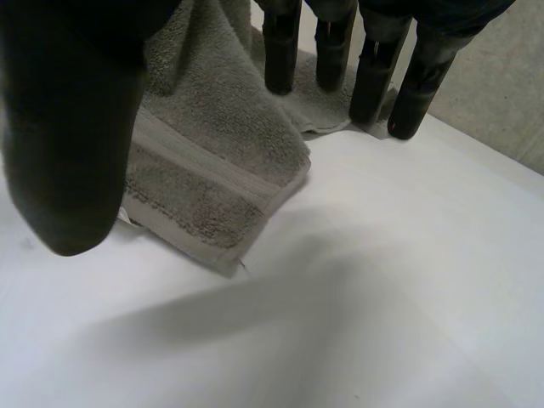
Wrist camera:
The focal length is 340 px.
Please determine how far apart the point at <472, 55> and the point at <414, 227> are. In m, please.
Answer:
0.477 m
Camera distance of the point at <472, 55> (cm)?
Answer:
64.2 cm
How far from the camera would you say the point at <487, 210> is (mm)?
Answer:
419 mm
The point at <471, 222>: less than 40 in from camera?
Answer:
yes
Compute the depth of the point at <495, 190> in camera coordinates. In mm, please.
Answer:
464 mm
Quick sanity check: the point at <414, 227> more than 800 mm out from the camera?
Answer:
no
